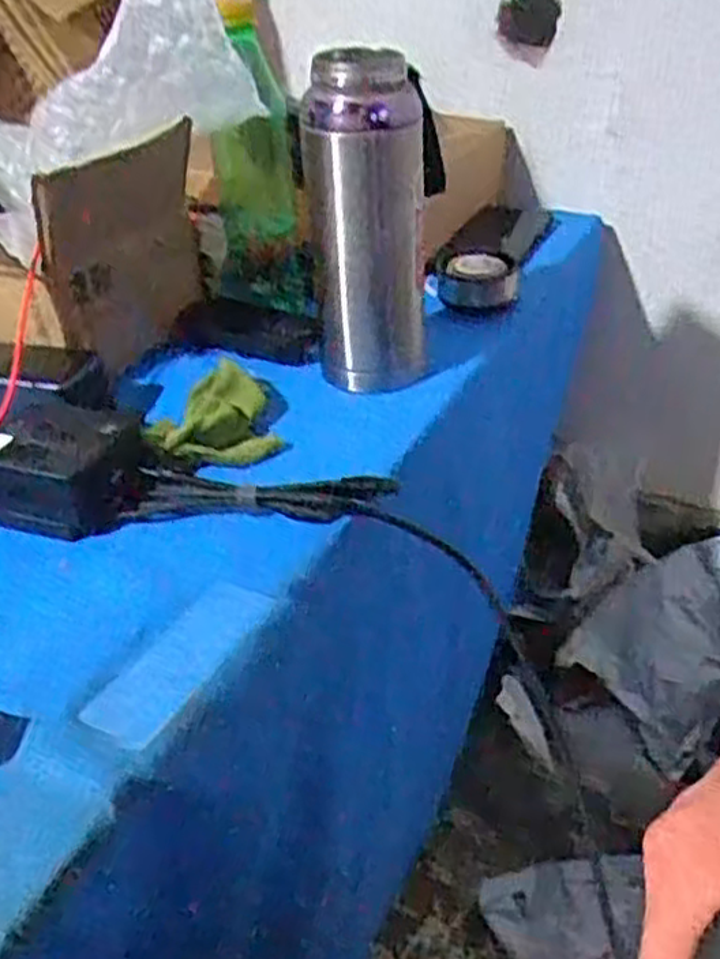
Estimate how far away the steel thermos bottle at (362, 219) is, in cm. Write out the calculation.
Endpoints: (360, 46), (362, 392)
Physical span ≈ 23.9 cm
Apparent span = √((362 - 360)² + (392 - 46)²) = 346 px
Focal length ≈ 940 px
Distance from the camera = focal length · physical span / apparent span = 940 · 23.9 / 346 = 64.9 cm
